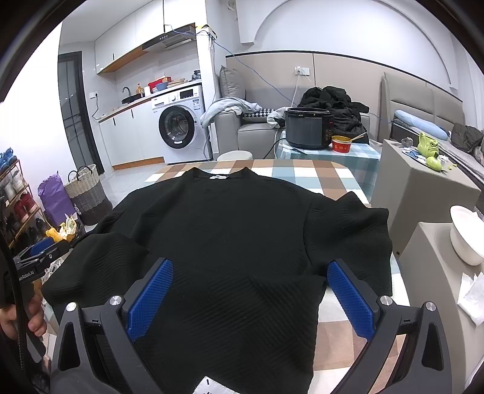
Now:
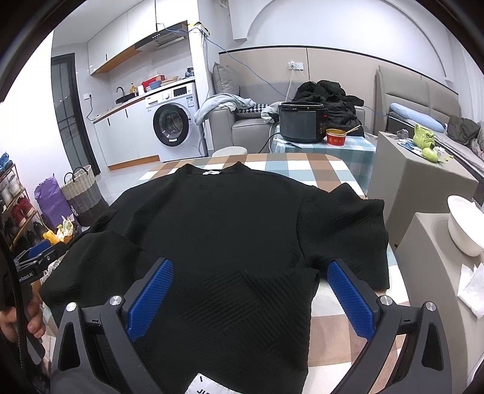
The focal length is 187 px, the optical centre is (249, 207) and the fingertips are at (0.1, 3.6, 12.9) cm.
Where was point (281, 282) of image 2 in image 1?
[289, 288]
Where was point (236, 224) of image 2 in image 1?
[243, 230]
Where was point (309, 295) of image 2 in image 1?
[316, 301]
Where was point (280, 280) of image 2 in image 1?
[289, 287]
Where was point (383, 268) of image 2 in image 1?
[386, 276]
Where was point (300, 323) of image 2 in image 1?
[307, 328]
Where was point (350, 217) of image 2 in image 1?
[356, 226]
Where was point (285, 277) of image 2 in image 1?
[293, 284]
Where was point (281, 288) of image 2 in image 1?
[289, 294]
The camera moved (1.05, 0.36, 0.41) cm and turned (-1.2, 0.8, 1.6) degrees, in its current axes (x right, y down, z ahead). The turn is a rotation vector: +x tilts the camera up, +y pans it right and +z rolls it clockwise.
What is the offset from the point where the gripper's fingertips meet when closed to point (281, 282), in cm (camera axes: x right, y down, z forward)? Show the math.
Match in image 1: (289, 288)
Lens distortion: small
Corrected for the turn = (289, 288) rotated by (1.2, -0.8, -1.6) degrees = (288, 282)
Parallax in x = 288 − 281 = 7 px, too small to triangulate
Depth by eye ≈ 18.7 cm
Right of the camera ≈ 3.5 cm
Down from the camera ≈ 8.0 cm
Offset = (right, down, depth) − fingertips = (3.5, 8.0, 18.7) − (0.1, 3.6, 12.9) = (3.4, 4.4, 5.8) cm
Is that point where the fingertips would close? no
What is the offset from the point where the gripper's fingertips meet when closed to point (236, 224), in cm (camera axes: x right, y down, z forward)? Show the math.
Match in image 1: (243, 230)
Lens distortion: small
Corrected for the turn = (243, 230) rotated by (1.2, -0.8, -1.6) degrees = (241, 226)
Parallax in x = 241 − 236 = 5 px, too small to triangulate
Depth by eye ≈ 35.3 cm
Right of the camera = (x − centre x) × depth ÷ focal length = (236 − 249) × 35.3 ÷ 187 = -2.5 cm
Down from the camera = (y − centre y) × depth ÷ focal length = (224 − 207) × 35.3 ÷ 187 = 3.2 cm
Offset = (right, down, depth) − fingertips = (-2.5, 3.2, 35.3) − (0.1, 3.6, 12.9) = (-2.6, -0.4, 22.4) cm
Is that point where the fingertips would close? no
